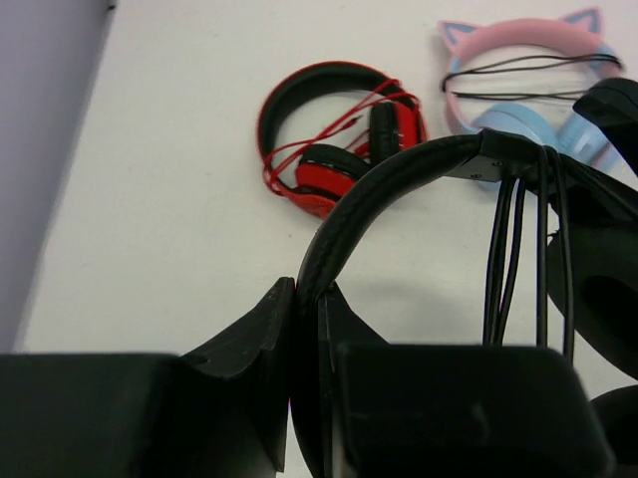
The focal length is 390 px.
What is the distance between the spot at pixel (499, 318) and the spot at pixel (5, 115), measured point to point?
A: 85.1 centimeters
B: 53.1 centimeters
B: 53.1 centimeters
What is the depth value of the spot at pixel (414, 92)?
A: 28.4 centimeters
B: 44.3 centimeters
B: 44.3 centimeters
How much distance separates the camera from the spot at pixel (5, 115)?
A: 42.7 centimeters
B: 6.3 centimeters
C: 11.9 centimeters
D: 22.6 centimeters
A: 42.7 centimeters
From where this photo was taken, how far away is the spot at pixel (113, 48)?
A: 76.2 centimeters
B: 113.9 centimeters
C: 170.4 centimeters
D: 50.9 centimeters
D: 50.9 centimeters
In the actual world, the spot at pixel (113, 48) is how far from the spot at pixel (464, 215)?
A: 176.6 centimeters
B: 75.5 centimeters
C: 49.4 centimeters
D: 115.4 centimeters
C: 49.4 centimeters
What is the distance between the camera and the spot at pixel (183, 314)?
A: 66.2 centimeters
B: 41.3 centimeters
B: 41.3 centimeters
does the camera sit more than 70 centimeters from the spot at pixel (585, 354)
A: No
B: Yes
A: No
